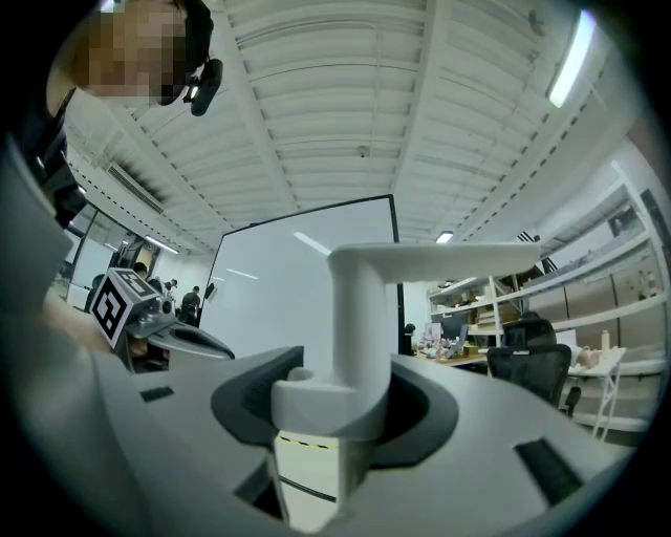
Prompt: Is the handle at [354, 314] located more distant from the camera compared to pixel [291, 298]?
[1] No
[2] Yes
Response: [1] No

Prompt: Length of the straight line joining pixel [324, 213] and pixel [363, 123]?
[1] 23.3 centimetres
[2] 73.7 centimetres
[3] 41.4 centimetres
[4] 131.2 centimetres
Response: [4] 131.2 centimetres

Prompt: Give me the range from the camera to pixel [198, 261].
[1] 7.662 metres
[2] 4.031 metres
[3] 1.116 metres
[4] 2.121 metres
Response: [2] 4.031 metres

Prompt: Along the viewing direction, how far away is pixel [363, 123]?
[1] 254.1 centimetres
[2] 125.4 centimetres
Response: [2] 125.4 centimetres

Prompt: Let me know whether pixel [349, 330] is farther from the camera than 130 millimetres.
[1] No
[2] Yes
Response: [1] No

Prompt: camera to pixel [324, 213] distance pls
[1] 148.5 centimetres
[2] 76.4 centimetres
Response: [2] 76.4 centimetres

